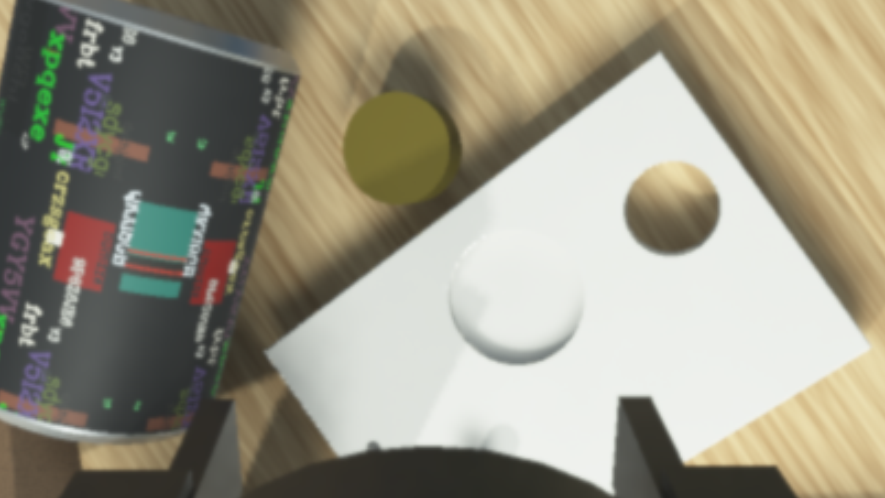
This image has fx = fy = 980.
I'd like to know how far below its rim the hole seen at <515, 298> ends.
4 millimeters
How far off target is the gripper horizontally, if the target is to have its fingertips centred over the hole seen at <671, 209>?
50 millimeters
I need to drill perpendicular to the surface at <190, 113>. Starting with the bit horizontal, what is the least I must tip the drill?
45 degrees
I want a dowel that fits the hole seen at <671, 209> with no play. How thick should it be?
25 millimeters
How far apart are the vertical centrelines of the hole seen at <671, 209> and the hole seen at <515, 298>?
48 millimeters
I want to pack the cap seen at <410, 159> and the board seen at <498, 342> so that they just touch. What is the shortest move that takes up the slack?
7 millimeters
